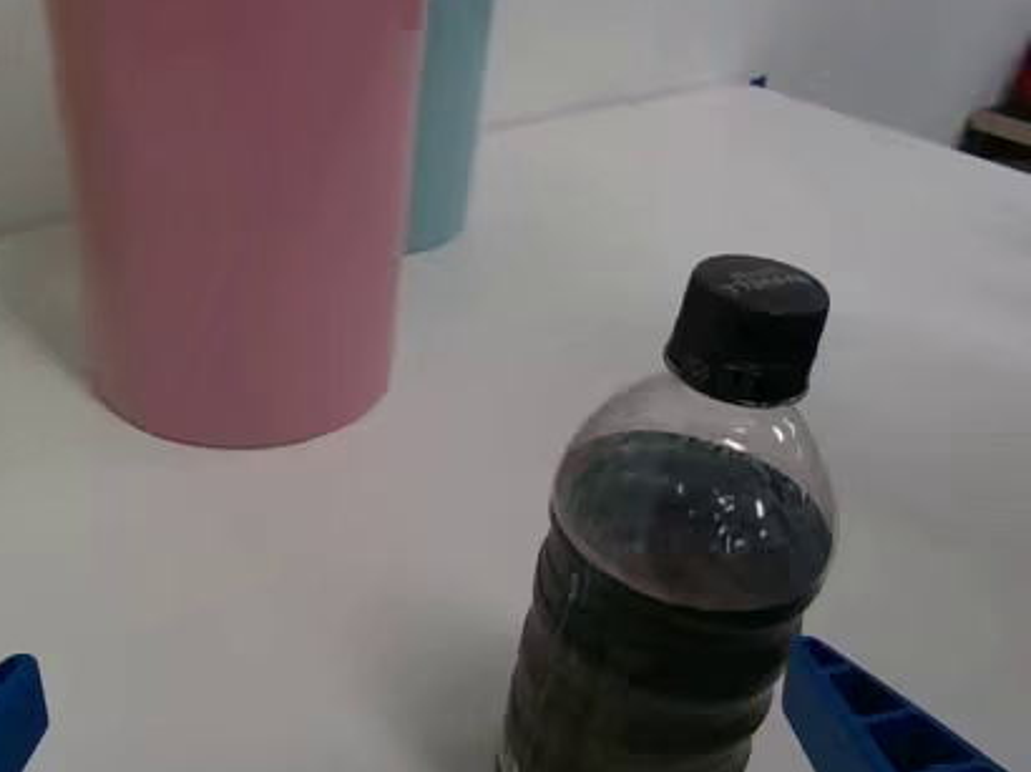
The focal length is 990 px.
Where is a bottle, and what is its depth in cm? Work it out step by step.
Location: (672, 597)
Edge pixels: (541, 547), (809, 604)
Apparent size = sqrt((809 - 541)**2 + (604 - 547)**2) = 274 px
True size ~ 6.5 cm
Depth = focal length * true size / apparent size = 990 * 6.5 / 274 = 23.5 cm
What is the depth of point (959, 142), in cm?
149.4
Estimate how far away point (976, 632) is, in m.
0.388
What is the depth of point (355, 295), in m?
0.441
